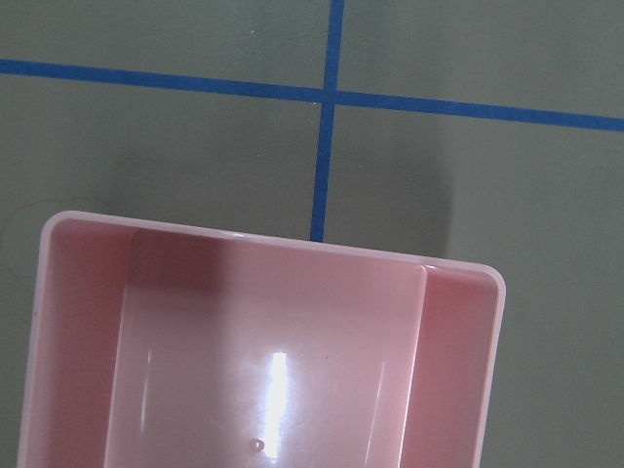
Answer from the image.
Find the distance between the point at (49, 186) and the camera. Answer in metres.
Roughly 0.327 m from the viewpoint.
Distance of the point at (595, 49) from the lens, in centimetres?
Depth: 34.0 cm.
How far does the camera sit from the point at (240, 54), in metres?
About 0.328 m from the camera.
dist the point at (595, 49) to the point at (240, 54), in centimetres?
Approximately 26.7 cm.
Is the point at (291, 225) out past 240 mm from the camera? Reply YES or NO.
YES.
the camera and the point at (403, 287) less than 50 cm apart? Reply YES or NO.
YES.
